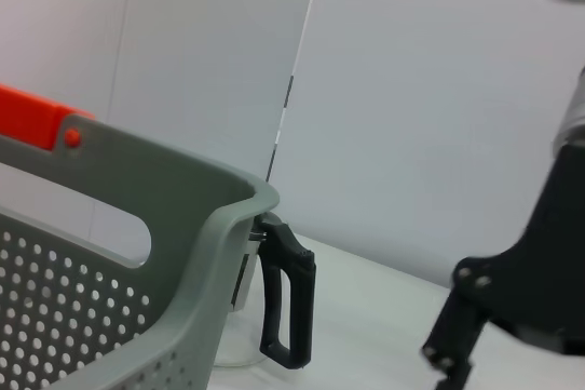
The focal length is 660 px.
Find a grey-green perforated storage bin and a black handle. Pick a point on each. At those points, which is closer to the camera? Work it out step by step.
Grey-green perforated storage bin: at (73, 353), depth ≈ 34.3 cm
Black handle: at (282, 253), depth ≈ 47.7 cm
Comparison: 34.3 < 47.7
Closer: grey-green perforated storage bin
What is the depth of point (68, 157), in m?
0.32
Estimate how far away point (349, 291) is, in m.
0.74
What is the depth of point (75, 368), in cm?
34.5
